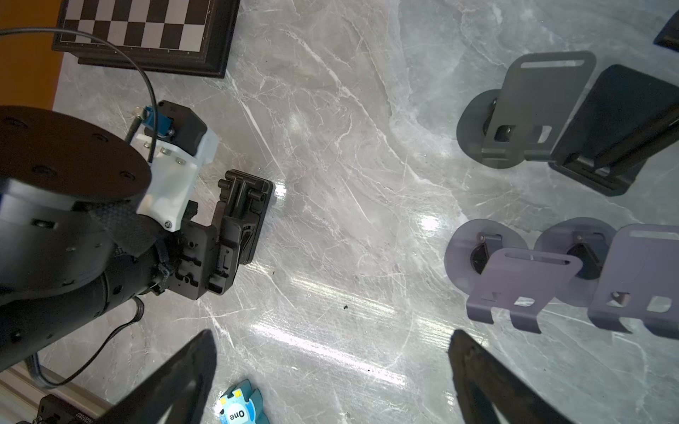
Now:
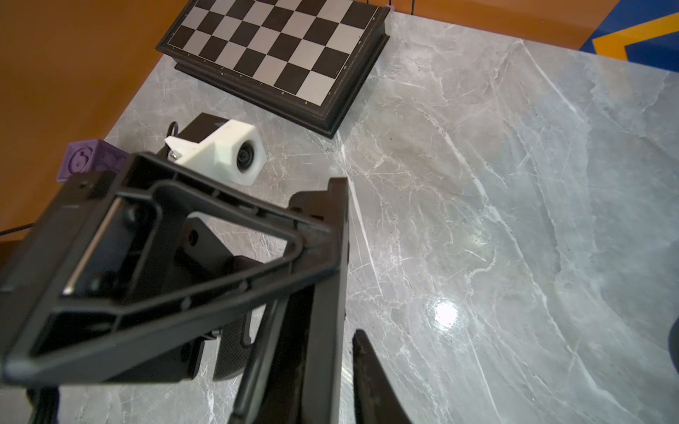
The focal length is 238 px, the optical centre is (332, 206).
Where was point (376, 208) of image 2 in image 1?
[268, 119]
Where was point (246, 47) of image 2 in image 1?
[127, 21]
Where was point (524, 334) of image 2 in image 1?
[376, 165]
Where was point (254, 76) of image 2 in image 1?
[142, 45]
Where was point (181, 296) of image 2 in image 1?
moved
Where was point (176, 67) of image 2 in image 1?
[79, 62]
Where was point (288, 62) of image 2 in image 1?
[164, 22]
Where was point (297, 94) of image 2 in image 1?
[179, 48]
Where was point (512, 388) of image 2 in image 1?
[374, 200]
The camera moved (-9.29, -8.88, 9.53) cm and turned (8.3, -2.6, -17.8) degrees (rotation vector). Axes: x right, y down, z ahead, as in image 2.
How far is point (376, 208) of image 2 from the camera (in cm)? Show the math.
Match in image 1: (268, 119)
Lens distortion: small
Without the rotation = (268, 119) rotated by (-8.3, 2.6, 17.8) degrees = (305, 144)
Shift in x = 305 − 376 = -71 px
Pixels from centre = 305 − 332 = -27 px
Depth = (focal length × move right − pixels from centre × move ahead) / shift = (238 × (-9.29) − (-27) × 9.53) / (-71) = (-2211.02 − (-257.31)) / (-71) = -1953.71 / (-71) = 27.5 cm
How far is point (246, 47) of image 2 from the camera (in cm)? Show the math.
Match in image 1: (127, 21)
Lens distortion: small, but non-square pixels can throw off triangulation
Depth by eye ≈ 32.3 cm
